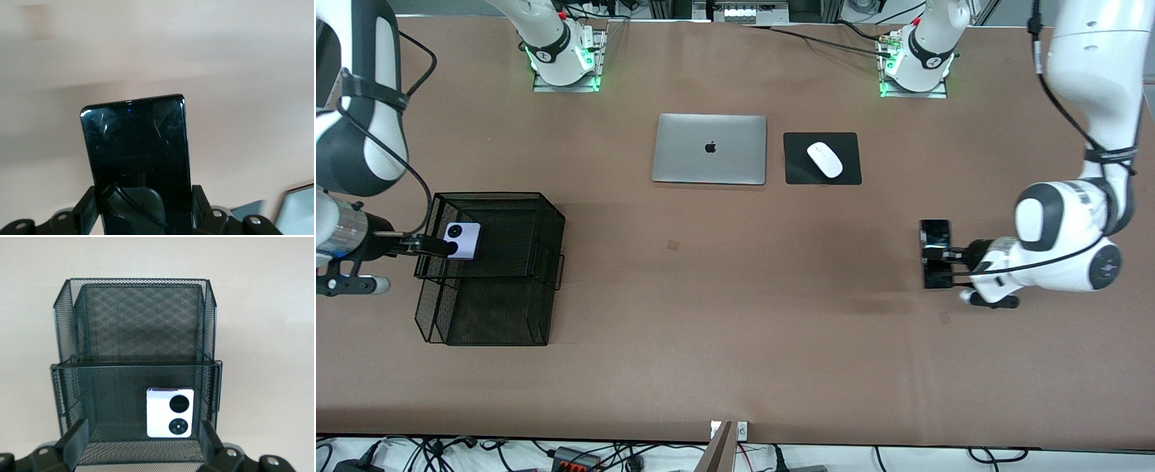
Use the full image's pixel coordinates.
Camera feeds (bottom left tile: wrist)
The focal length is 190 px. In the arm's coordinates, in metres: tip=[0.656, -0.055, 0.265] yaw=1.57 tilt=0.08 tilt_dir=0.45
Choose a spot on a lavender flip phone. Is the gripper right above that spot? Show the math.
Lavender flip phone: at (170, 419)
Spot straight below the gripper: (148, 359)
Offset right in the image ~ 0.036 m
Offset up in the image ~ -0.069 m
Image right, in the arm's axes = (cos(yaw), sin(yaw)) = (cos(1.57), sin(1.57)) = (0.001, 1.000)
Image up, in the arm's axes = (-sin(yaw), cos(yaw)) = (-1.000, 0.001)
Move = offset right * image right + offset up * image up = 0.036 * (0.001, 1.000) + (-0.069) * (-1.000, 0.001) = (0.069, 0.036) m
Goal = tip + move = (0.656, -0.055) + (0.069, 0.036) = (0.725, -0.019) m
Distance to move = sqrt(0.069**2 + 0.036**2) = 0.078 m
Lined up (within 0.02 m)? 0.078 >= 0.02, so no
